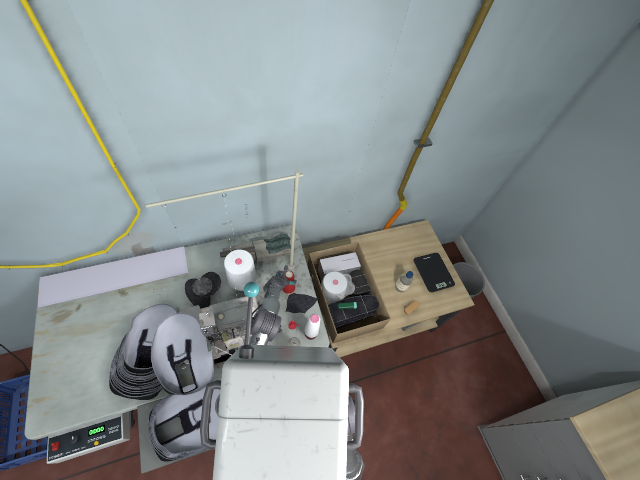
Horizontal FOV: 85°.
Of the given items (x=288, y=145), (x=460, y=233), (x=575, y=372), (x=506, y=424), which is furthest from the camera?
(x=460, y=233)

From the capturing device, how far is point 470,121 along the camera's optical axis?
60.75 inches

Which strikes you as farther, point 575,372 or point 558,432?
point 575,372

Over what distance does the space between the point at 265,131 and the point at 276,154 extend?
127mm

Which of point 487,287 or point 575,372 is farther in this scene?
point 487,287

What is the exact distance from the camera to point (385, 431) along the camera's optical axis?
79.59 inches

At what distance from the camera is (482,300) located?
8.252ft

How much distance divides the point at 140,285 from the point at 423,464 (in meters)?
1.777

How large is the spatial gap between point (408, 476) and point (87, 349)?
1.735m

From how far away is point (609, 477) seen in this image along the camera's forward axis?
1.216 meters

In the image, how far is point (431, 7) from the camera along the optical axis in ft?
3.384

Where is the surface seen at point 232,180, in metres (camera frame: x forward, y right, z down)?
(1.394, -0.349, -0.237)

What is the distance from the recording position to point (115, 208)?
4.352 feet

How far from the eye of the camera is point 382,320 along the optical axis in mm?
1762

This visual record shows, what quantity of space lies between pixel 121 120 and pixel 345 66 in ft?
2.296

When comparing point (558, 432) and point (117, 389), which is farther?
point (558, 432)

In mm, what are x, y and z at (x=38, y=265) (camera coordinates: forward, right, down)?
(1450, -1167, 106)

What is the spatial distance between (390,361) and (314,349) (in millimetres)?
1779

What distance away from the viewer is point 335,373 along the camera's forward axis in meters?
0.481

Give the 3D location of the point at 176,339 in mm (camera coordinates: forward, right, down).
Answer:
(1327, -544, 377)

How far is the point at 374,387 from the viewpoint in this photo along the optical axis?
2139 millimetres

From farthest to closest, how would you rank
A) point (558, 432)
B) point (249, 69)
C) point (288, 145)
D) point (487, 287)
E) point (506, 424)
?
point (487, 287) → point (506, 424) → point (558, 432) → point (288, 145) → point (249, 69)

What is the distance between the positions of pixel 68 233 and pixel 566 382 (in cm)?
264.8
